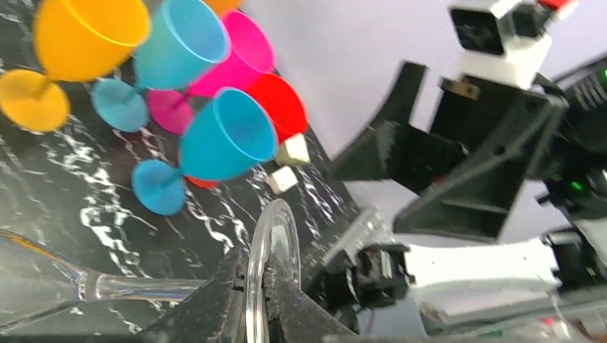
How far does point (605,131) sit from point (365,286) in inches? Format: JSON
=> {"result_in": 14.2}
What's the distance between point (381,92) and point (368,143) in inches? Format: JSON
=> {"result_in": 20.9}
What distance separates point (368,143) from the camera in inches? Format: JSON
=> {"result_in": 13.8}
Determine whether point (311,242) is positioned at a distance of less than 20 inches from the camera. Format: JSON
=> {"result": false}
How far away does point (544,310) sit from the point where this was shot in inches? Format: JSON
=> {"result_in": 32.3}
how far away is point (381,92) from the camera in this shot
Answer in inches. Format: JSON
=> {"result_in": 33.8}
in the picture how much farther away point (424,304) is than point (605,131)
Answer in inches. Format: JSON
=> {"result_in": 23.8}
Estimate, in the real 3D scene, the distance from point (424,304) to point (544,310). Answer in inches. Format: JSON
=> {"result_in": 8.7}
